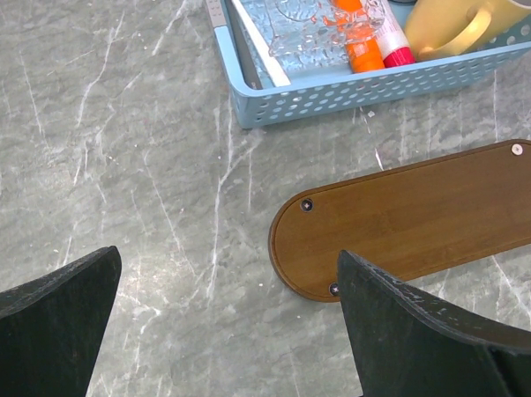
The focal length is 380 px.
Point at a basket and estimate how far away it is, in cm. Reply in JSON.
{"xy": [332, 90], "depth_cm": 32.5}
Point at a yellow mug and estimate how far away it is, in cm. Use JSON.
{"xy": [452, 25], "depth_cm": 32.8}
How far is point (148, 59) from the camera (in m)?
0.379
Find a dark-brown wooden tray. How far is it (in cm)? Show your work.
Pixel: (431, 215)
Edges: (406, 166), (436, 271)
Size in the image = sqrt((436 - 406)**2 + (271 - 166)**2) = 109 px
True size ~ 9.9 cm
Depth = focal length * true size / size in the image = 380 * 9.9 / 109 = 34.5 cm
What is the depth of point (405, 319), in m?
0.088
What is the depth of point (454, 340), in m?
0.067
